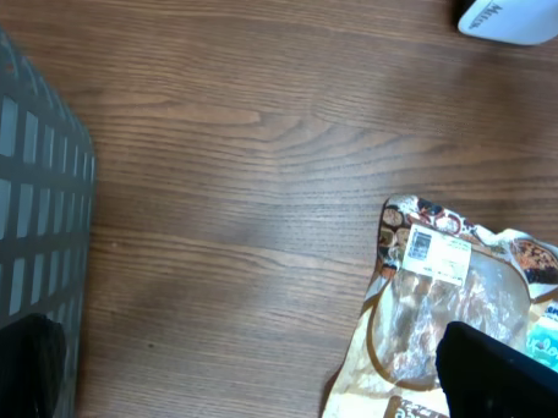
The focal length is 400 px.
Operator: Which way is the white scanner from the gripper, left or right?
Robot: Right, that's it.
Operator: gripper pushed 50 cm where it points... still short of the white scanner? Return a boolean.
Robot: False
